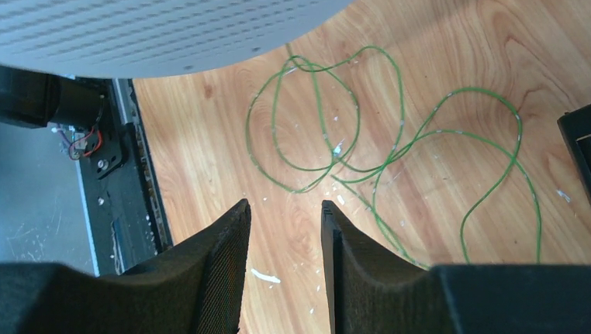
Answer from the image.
Query: Of point <453, 58> and point <249, 11>, is the latter farther from the camera?
Result: nope
Query: Of point <437, 188> and point <92, 208>, is the latter farther from the camera?
Result: yep
Query: Of point <348, 45> and point <522, 17>, is the latter farther from the camera?
Result: nope
Query: How far off is point <188, 50> from whoever took this picture?
Result: around 12.9 centimetres
Query: how far is point <249, 11> from point <437, 188> in real life
Result: around 19.1 centimetres
